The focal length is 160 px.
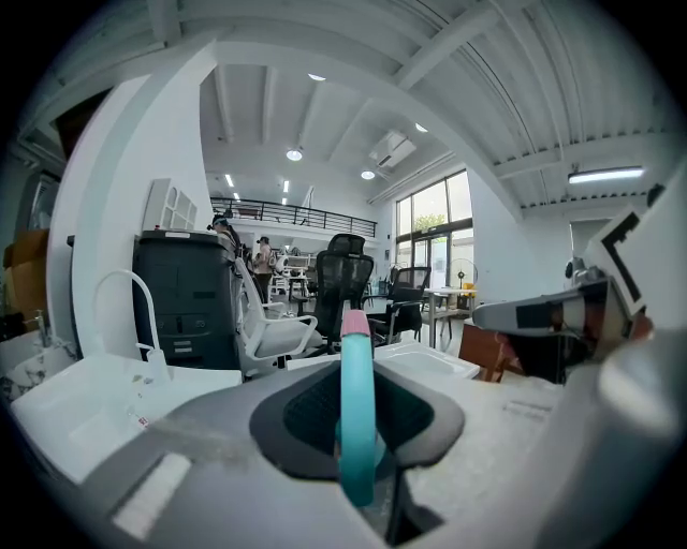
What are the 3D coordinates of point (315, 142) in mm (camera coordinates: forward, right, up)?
(4570, -1045, 4649)

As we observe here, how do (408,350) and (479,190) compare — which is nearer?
(408,350)

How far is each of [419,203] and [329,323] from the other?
18.550ft

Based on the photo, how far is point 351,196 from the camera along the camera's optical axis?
621.5cm

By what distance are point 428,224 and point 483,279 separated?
249.1 cm

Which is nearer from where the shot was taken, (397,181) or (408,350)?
(408,350)

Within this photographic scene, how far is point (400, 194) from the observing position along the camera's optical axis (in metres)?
5.498

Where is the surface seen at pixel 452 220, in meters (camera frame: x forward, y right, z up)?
(4.063, 3.106, 1.643)

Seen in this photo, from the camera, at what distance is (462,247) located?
152.86 inches

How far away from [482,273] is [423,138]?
4.060 m

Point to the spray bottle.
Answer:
(357,428)

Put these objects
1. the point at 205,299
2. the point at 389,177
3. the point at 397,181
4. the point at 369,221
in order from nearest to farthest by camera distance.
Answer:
1. the point at 205,299
2. the point at 397,181
3. the point at 389,177
4. the point at 369,221

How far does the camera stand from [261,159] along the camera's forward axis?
4645mm

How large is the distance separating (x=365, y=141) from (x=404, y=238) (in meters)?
3.600

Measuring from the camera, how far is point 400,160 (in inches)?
178.47

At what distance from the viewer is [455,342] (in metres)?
2.018

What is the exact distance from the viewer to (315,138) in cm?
442.5

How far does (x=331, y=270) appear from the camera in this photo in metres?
1.151
